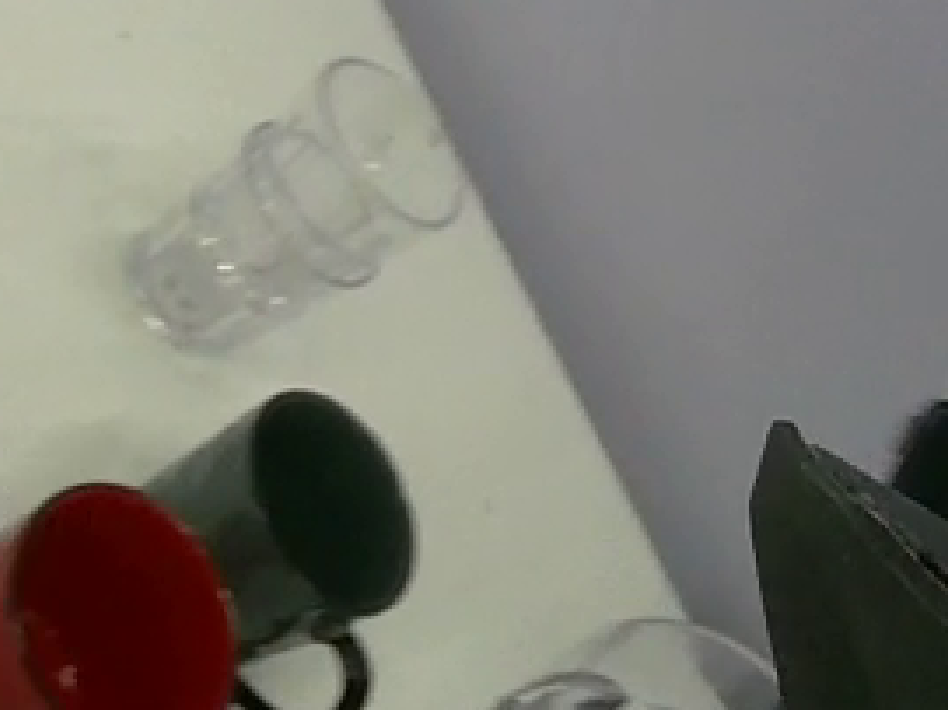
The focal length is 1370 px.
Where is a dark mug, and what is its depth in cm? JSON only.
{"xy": [299, 508], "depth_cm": 52.1}
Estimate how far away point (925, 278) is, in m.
0.827
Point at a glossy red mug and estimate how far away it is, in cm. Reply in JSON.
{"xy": [89, 673], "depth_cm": 47.9}
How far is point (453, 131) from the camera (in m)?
0.989
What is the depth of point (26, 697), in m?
0.385
